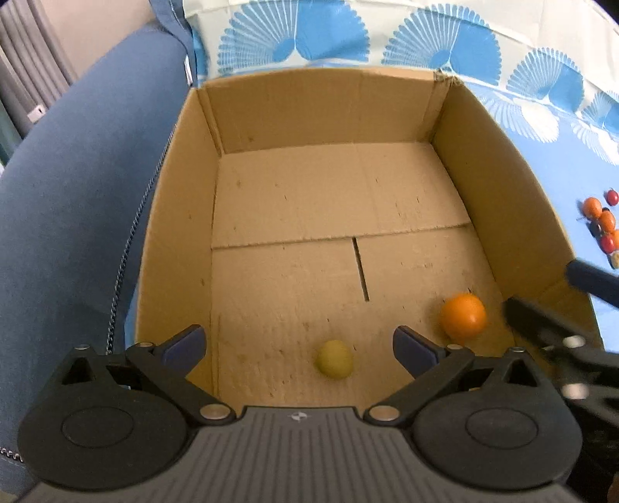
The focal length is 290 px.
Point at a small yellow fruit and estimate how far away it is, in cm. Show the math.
Location: (334, 360)
Edges: (316, 359), (352, 359)
Size in the image = 352 - 316 = 36 px
Physical size ≈ 2.7 cm
Distance from the camera = focal length · physical size / size in the image = 290 · 2.7 / 36 = 21.8 cm
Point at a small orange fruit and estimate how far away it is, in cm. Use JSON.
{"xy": [463, 313], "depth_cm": 19.7}
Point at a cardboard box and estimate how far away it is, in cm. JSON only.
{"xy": [321, 205], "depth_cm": 28.4}
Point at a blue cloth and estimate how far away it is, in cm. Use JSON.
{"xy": [74, 184], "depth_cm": 19.7}
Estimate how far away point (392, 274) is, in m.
0.249
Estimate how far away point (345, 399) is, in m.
0.202
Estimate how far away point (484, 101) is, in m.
0.403
